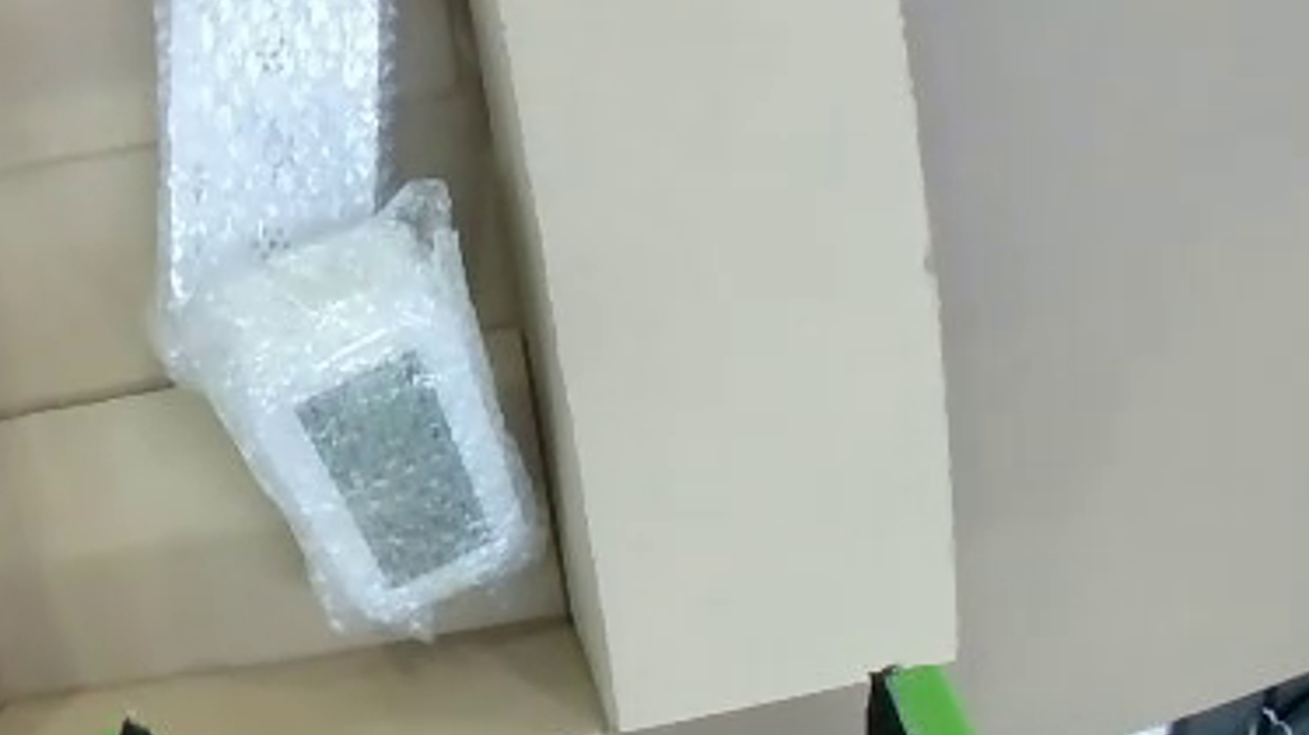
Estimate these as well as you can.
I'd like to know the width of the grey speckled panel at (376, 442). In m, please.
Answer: approx. 0.040 meters
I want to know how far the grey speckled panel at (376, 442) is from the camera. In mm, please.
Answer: approx. 401 millimeters
